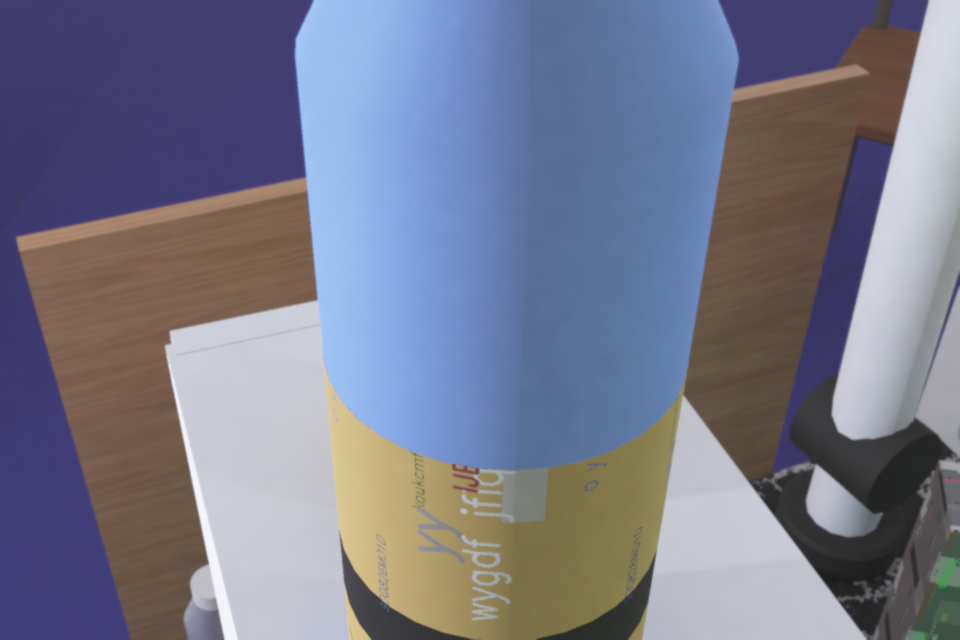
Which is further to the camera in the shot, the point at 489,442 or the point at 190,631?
the point at 190,631

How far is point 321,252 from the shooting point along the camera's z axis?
241 millimetres

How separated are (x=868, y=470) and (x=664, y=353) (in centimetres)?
68.2

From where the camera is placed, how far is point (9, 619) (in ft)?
5.466

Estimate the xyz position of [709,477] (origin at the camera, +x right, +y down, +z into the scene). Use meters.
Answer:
(0.091, 0.063, 0.457)

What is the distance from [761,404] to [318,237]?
45.11 inches

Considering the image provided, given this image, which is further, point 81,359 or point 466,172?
point 81,359

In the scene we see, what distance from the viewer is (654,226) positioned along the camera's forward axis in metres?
0.216

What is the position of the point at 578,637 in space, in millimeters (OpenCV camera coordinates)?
(25, 80, 289)

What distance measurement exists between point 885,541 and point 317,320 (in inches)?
23.73

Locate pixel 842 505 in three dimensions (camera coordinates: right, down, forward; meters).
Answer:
(0.291, 0.149, 0.923)

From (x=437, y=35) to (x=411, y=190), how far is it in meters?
0.028

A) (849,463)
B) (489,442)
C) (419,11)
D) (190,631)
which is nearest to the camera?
(419,11)

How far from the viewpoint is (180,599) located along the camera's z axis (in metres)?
1.121

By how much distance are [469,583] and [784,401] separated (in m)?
1.127

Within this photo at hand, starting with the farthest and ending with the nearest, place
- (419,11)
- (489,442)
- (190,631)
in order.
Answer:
1. (190,631)
2. (489,442)
3. (419,11)

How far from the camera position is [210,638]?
2.607 feet

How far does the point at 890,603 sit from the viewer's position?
0.692m

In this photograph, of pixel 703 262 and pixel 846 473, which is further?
pixel 846 473

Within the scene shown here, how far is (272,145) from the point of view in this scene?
273.2 centimetres

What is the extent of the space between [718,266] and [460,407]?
0.953m

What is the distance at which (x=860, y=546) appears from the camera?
93.4 cm

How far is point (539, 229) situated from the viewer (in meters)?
0.207
